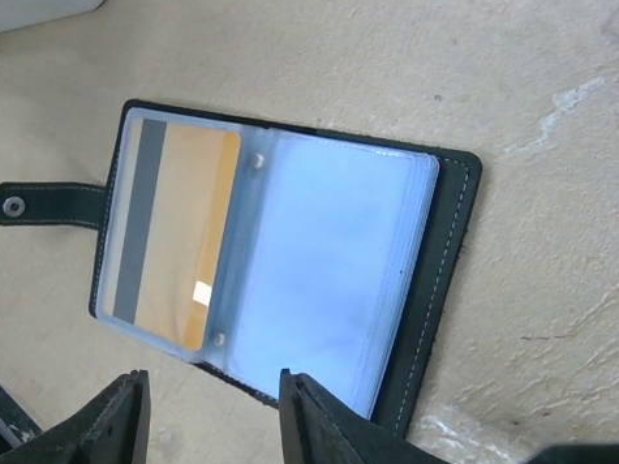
What's the distance to the orange-yellow card at (175, 233) from the camera position?
approximately 8.7 inches
Which is nearer to the camera, would you say: pixel (614, 391) or pixel (265, 76)?
pixel (614, 391)
What depth does the camera see pixel (598, 185) at?
approximately 6.8 inches
I'd like the distance from the camera to pixel (418, 87).
approximately 7.7 inches
Could you estimate how far pixel (211, 292) is from the camera?
approximately 8.5 inches
Measure the straight-line distance from pixel (598, 185) to the orange-yellow card at (175, 233).
approximately 5.6 inches
Can you tell if pixel (361, 355) is more than 15 inches away from the camera? Reply YES or NO.
NO
Quick one: depth of pixel (310, 146)?
approximately 8.1 inches
